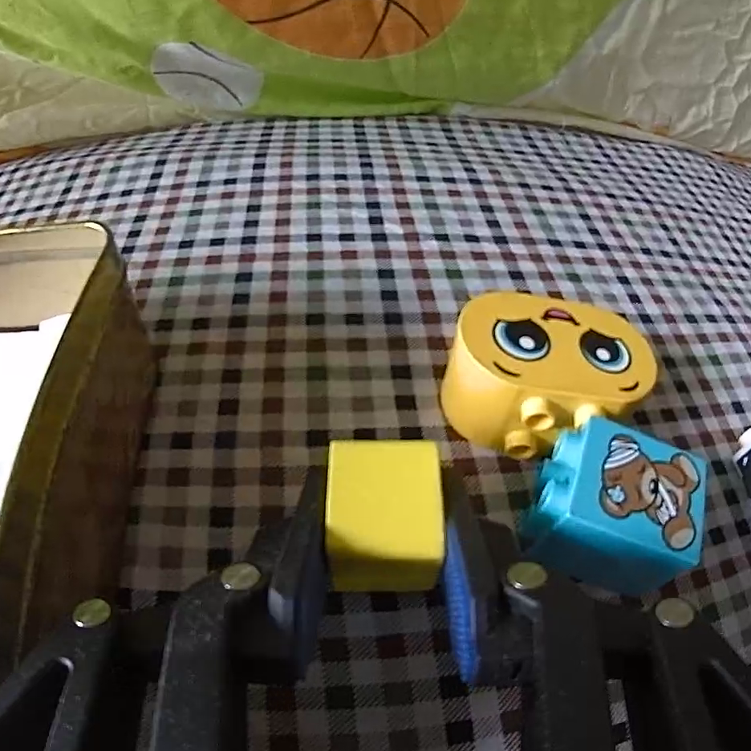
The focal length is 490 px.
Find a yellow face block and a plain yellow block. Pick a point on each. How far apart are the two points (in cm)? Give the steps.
Yellow face block: pixel (536, 367), depth ≈ 12.6 cm
Plain yellow block: pixel (384, 505), depth ≈ 9.9 cm
Difference in the image plane ≈ 4.9 cm
Depth difference = 12.6 - 9.9 = 2.7 cm
Straight-line distance = sqrt(difference in the image plane^2 + depth difference^2) = sqrt(4.9^2 + 2.7^2) = 5.6 cm
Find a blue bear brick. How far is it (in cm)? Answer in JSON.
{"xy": [616, 519], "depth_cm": 9.8}
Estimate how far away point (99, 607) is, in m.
0.065
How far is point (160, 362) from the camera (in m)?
0.154
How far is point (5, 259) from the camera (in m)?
0.124
